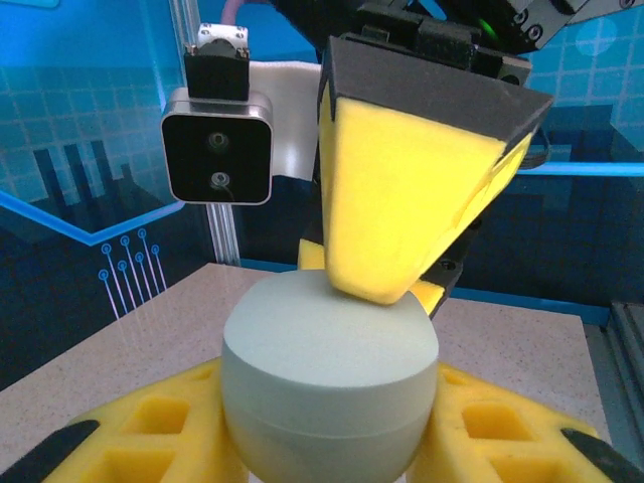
Query: Relative to the camera, is the spot at <348, 368> farther off than the spot at <461, 313>?
1) Yes 2) No
Result: 2
Query: What's the distance to the spot at <619, 218> from the camera position?
1) 55.2 centimetres 2) 93.0 centimetres
Result: 1
Query: Find the depth of the spot at <463, 334>.
1) 55.5 centimetres 2) 113.6 centimetres
Result: 1
Query: Quick one: depth of the spot at <199, 250>?
1) 53.7 centimetres 2) 130.9 centimetres 3) 83.8 centimetres
Result: 3
Query: For my depth test, please say which of the spot at <203, 194> and the spot at <550, 154> is the farther object.
1) the spot at <203, 194> 2) the spot at <550, 154>
Result: 2
